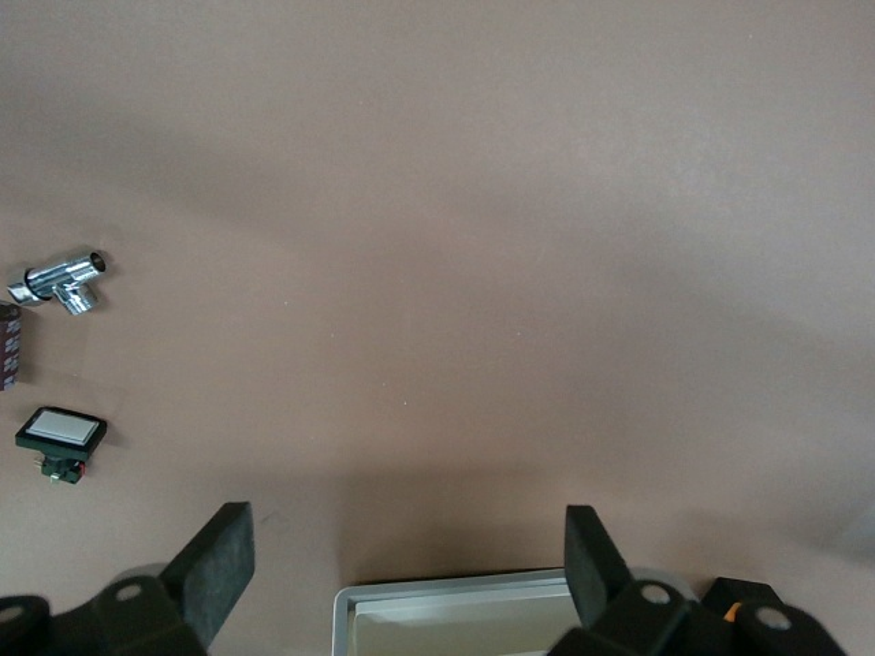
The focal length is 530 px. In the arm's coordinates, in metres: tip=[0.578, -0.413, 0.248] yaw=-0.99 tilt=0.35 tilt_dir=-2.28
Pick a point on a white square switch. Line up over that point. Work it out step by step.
White square switch: at (62, 433)
Spot straight below the gripper: (392, 277)
Offset right in the image ≈ -0.257 m
Offset up in the image ≈ -0.107 m
Image right, in the arm's axes = (cos(yaw), sin(yaw)) = (cos(-0.99), sin(-0.99)) = (0.549, -0.836)
Image up, in the arm's axes = (-sin(yaw), cos(yaw)) = (0.836, 0.549)
Move = offset right × image right + offset up × image up = -0.257 × (0.549, -0.836) + (-0.107) × (0.836, 0.549) = (-0.231, 0.156) m
Target = tip + move = (0.578, -0.413) + (-0.231, 0.156) = (0.347, -0.257) m
Distance to move = √((-0.231)² + 0.156²) = 0.279 m
Already lined up (within 0.02 m)? 0.279 ≥ 0.02, so no
